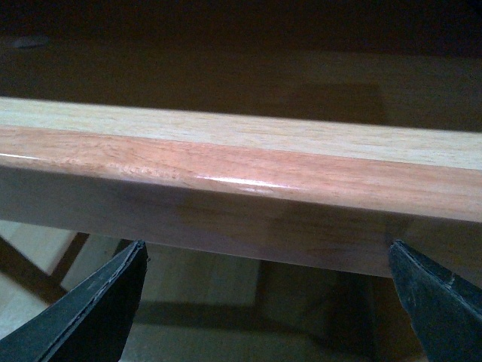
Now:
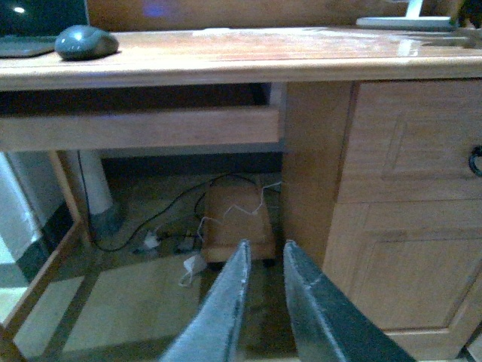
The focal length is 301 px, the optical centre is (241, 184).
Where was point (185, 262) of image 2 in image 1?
hidden
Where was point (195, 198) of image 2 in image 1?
hidden
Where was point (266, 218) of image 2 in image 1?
hidden
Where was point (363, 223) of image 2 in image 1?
out of view
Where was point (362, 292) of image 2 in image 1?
out of view
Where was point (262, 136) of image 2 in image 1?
out of view
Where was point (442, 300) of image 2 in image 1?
out of view
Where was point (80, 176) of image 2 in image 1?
hidden
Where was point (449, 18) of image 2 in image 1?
out of view
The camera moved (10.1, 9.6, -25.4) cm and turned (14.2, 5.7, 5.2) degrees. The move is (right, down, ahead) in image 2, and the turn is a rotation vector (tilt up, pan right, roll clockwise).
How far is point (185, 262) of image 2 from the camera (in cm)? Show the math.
Match in image 1: hidden, so can't triangulate
Estimated depth ~ 98.0 cm
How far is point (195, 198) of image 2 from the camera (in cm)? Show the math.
Match in image 1: hidden, so can't triangulate
Estimated depth ~ 125.7 cm
